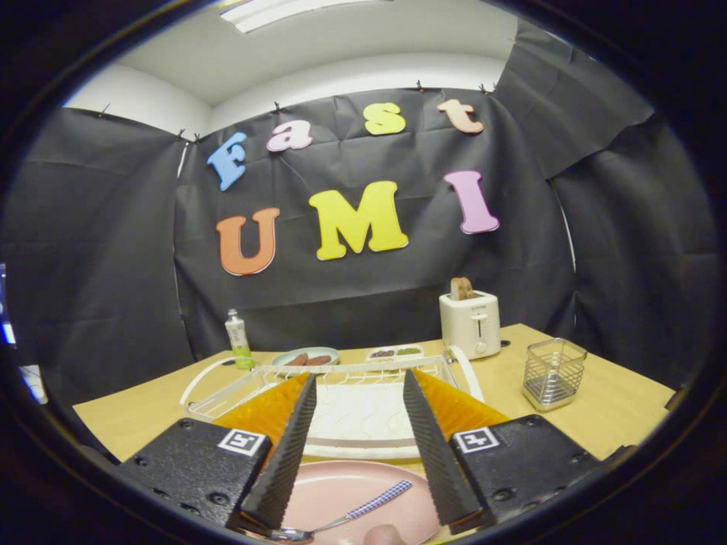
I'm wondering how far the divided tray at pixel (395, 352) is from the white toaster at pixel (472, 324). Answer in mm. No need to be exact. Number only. 266
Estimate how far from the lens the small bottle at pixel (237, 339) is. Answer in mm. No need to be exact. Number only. 623
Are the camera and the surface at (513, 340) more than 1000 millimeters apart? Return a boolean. False
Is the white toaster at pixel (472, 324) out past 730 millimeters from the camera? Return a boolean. False
